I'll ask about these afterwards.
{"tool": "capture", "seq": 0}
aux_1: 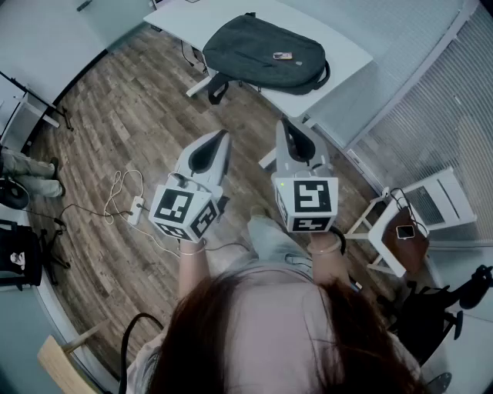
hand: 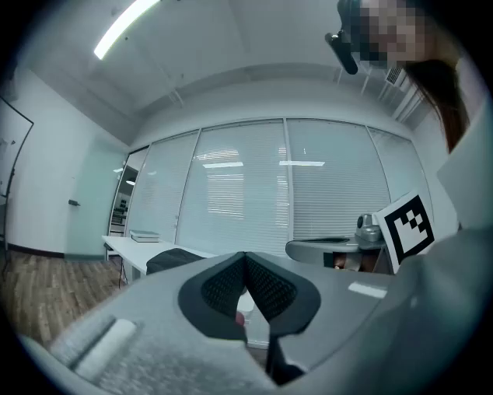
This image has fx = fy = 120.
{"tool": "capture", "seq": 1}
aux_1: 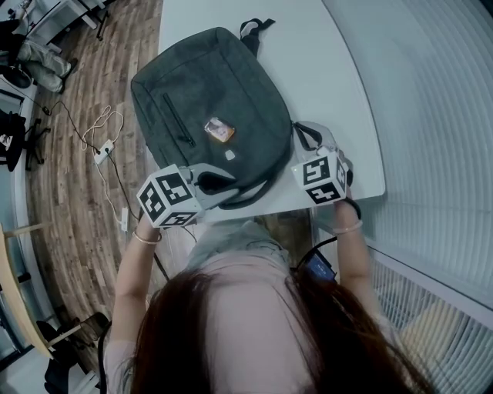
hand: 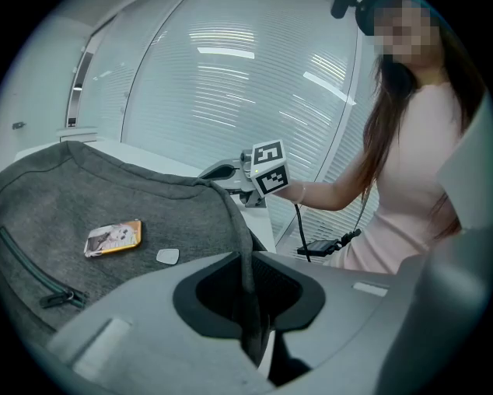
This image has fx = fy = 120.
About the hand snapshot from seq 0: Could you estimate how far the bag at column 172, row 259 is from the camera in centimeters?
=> About 46cm
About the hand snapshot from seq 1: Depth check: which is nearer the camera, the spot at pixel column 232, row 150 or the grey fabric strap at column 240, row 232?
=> The grey fabric strap at column 240, row 232
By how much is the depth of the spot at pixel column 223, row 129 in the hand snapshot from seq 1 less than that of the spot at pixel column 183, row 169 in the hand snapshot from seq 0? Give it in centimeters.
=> 87cm
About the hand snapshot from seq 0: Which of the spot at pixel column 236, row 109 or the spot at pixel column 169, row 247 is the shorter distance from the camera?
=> The spot at pixel column 169, row 247
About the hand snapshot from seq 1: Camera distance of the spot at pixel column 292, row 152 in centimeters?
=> About 47cm
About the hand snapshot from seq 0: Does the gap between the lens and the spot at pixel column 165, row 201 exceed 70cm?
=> Yes
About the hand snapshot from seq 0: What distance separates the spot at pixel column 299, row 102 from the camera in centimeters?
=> About 127cm
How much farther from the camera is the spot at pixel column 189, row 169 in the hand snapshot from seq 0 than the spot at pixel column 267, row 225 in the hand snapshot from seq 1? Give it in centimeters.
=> 100cm
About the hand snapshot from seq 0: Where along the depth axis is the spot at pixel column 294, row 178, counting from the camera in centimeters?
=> About 102cm
